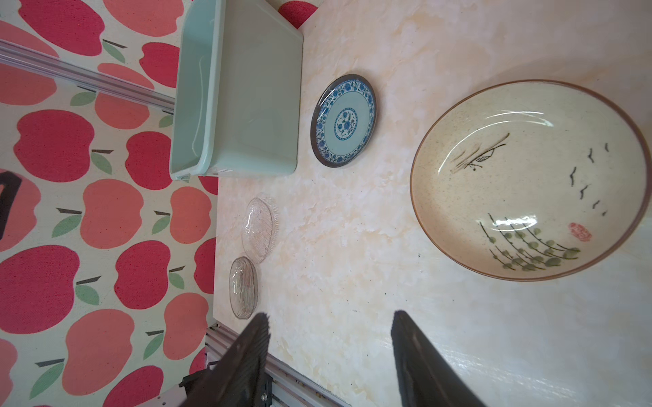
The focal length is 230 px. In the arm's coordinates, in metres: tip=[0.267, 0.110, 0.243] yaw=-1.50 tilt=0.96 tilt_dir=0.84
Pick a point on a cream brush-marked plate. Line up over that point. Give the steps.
Cream brush-marked plate: at (530, 178)
Going straight down, the gripper lands at: (462, 268)
Offset right in the picture ≈ 0.061 m
Offset up in the picture ≈ 0.084 m
Picture right, in the arm's axes = (cos(yaw), sin(yaw)) = (cos(-1.50), sin(-1.50)) = (0.071, -0.997)
Picture up, in the arm's axes = (-sin(yaw), cos(yaw)) = (0.997, 0.071)
Move = offset right × picture right + offset up × picture up = 0.061 × (0.071, -0.997) + 0.084 × (0.997, 0.071) = (0.088, -0.055) m
New position = tip + move = (0.267, 0.110) + (0.088, -0.055) = (0.355, 0.055) m
Length of the move = √(0.088² + (-0.055)²) = 0.104 m
Lined up before moving (within 0.02 m)? 0.104 ≥ 0.02, so no
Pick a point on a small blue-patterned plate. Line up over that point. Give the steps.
Small blue-patterned plate: at (342, 123)
Going straight down, the gripper lands at: (462, 268)
Offset right in the picture ≈ -0.179 m
Offset up in the picture ≈ 0.218 m
Picture right, in the arm's axes = (cos(yaw), sin(yaw)) = (cos(-1.50), sin(-1.50)) = (0.071, -0.997)
Picture up, in the arm's axes = (-sin(yaw), cos(yaw)) = (0.997, 0.071)
Move = offset right × picture right + offset up × picture up = -0.179 × (0.071, -0.997) + 0.218 × (0.997, 0.071) = (0.205, 0.194) m
New position = tip + move = (0.267, 0.110) + (0.205, 0.194) = (0.472, 0.304) m
Length of the move = √(0.205² + 0.194²) = 0.282 m
Lined up before moving (within 0.02 m)? 0.282 ≥ 0.02, so no
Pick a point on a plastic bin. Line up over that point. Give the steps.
Plastic bin: at (238, 78)
Going straight down, the gripper lands at: (462, 268)
Offset right in the picture ≈ -0.290 m
Offset up in the picture ≈ 0.283 m
Picture right, in the arm's axes = (cos(yaw), sin(yaw)) = (cos(-1.50), sin(-1.50)) = (0.071, -0.997)
Picture up, in the arm's axes = (-sin(yaw), cos(yaw)) = (0.997, 0.071)
Move = offset right × picture right + offset up × picture up = -0.290 × (0.071, -0.997) + 0.283 × (0.997, 0.071) = (0.262, 0.309) m
New position = tip + move = (0.267, 0.110) + (0.262, 0.309) = (0.529, 0.419) m
Length of the move = √(0.262² + 0.309²) = 0.405 m
Lined up before moving (within 0.02 m)? 0.405 ≥ 0.02, so no
